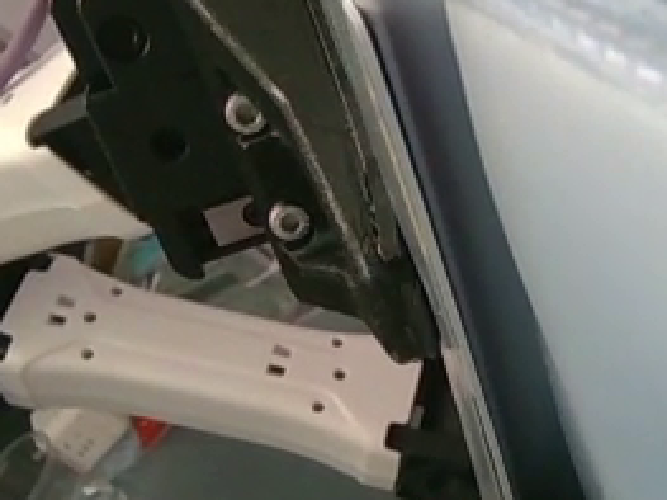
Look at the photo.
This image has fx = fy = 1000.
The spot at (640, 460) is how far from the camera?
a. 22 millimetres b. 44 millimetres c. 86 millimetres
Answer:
c
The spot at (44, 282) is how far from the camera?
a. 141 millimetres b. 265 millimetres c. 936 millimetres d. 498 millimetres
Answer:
d
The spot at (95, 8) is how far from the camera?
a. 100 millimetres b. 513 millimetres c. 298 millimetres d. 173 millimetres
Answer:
d
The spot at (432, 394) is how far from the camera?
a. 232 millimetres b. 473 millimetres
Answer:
b
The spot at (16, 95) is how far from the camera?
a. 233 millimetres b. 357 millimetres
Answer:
b
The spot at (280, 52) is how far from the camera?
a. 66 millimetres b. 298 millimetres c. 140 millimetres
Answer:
c
